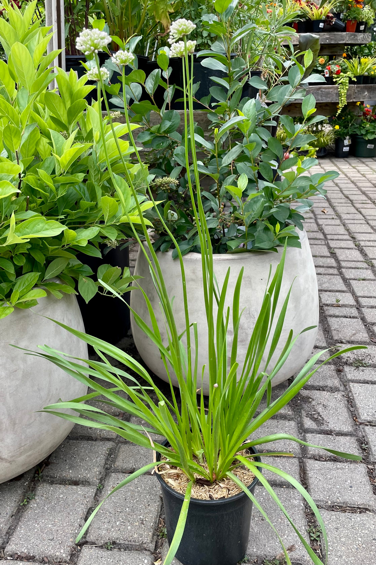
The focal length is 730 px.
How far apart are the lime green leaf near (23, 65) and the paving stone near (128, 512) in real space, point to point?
It comes to 88 cm.

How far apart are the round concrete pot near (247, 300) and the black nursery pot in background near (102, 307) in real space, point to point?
It comes to 52 cm.

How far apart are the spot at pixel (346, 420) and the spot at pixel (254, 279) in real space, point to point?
It comes to 41 cm.

